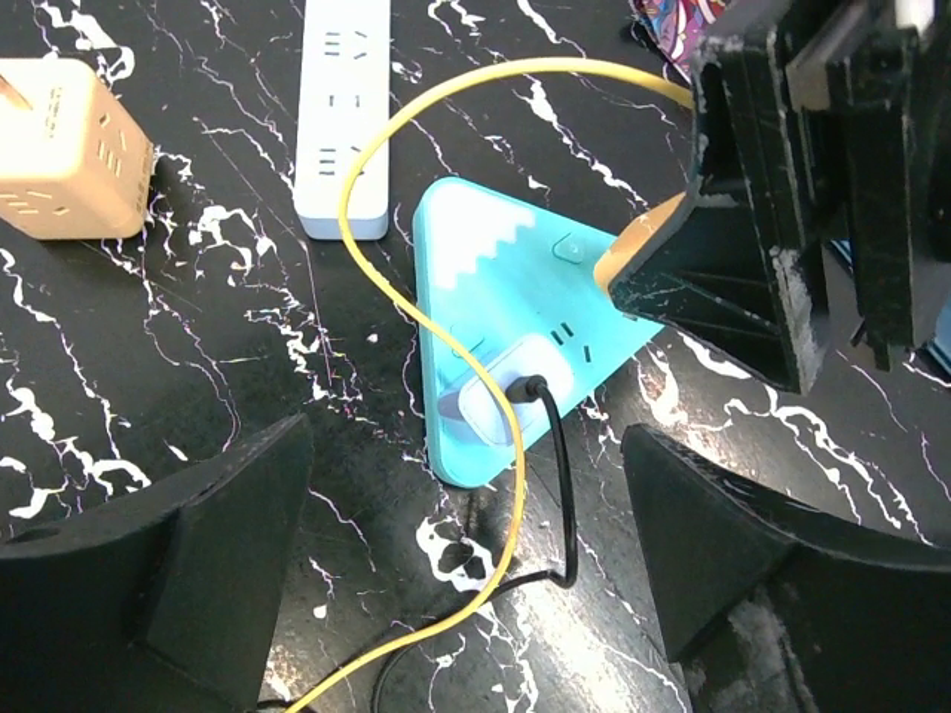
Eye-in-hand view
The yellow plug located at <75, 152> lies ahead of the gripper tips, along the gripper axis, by 0.132 metres.
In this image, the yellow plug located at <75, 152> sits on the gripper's left.
